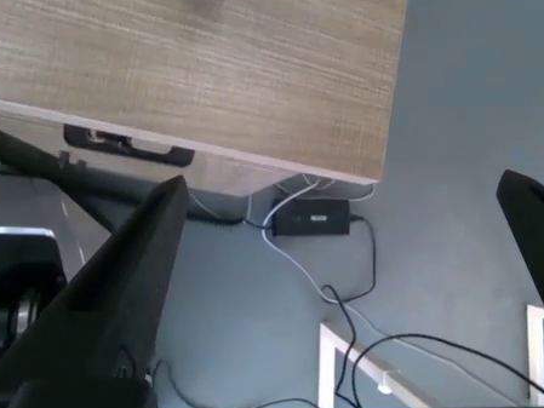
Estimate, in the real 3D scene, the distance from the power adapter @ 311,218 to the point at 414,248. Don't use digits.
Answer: Thirty-four centimetres
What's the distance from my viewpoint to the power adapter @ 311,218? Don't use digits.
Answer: One hundred four centimetres
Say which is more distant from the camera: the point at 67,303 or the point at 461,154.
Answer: The point at 461,154
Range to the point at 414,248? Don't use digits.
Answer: One hundred fourteen centimetres
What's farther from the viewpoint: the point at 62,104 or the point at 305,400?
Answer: The point at 305,400
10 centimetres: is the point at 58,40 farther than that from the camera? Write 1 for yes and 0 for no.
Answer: 1
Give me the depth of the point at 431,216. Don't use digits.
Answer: One hundred sixteen centimetres
